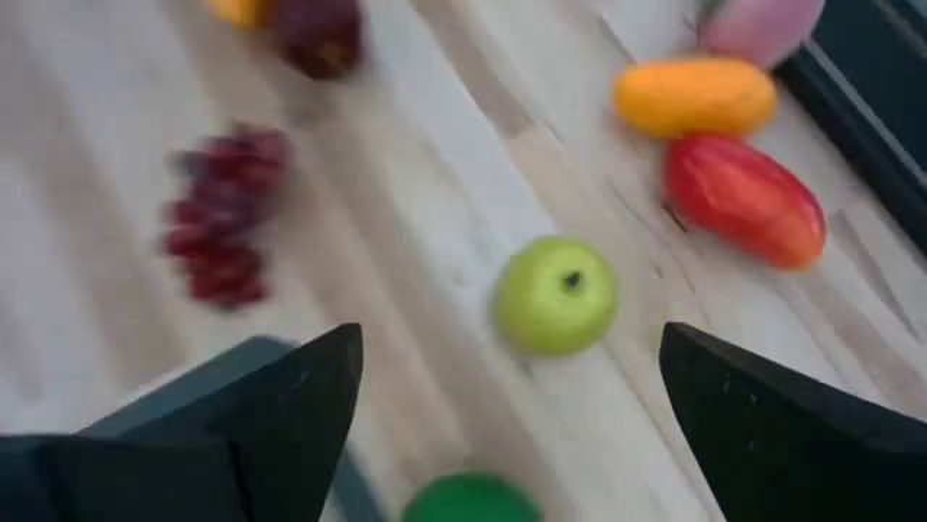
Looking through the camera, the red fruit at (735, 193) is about 11.8 inches away.
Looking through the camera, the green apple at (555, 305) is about 10.4 inches away.
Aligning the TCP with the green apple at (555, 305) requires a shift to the right.
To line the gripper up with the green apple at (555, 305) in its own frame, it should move 1.6 inches to the right and 2.3 inches down.
